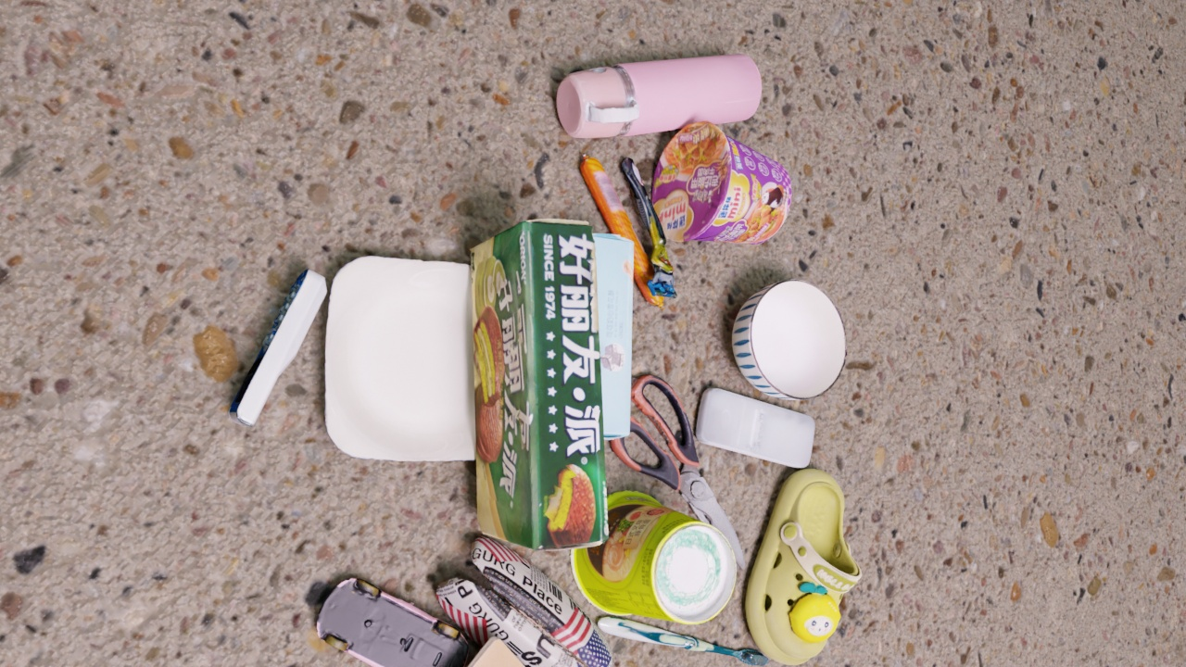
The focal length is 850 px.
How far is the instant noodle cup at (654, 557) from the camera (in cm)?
72.4
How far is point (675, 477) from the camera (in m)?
0.795
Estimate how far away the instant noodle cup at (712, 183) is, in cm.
80.8
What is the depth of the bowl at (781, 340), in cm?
83.8
